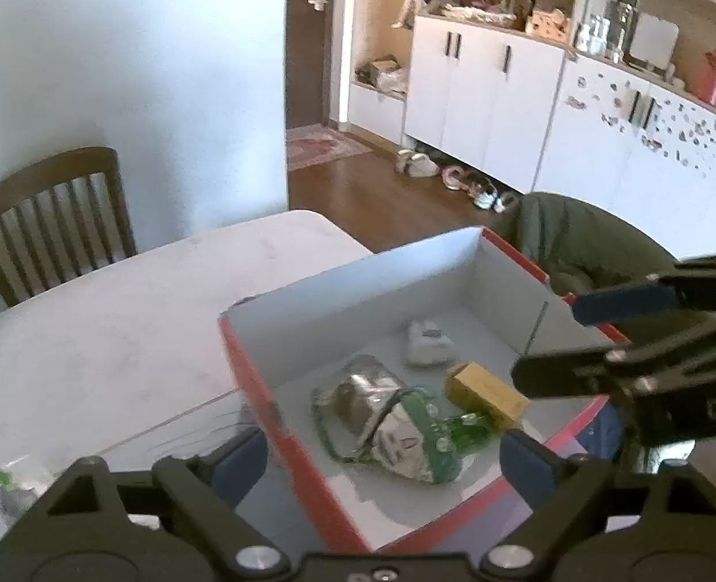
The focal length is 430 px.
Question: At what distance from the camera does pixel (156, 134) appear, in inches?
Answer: 37.3in.

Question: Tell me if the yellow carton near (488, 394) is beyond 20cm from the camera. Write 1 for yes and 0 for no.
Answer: 1

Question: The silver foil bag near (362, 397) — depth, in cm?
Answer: 30.4cm.

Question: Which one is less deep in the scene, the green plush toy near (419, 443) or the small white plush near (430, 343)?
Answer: The green plush toy.

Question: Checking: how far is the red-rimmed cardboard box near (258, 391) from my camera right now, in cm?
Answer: 24.7cm.

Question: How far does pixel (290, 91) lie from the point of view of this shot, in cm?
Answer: 255.7cm.

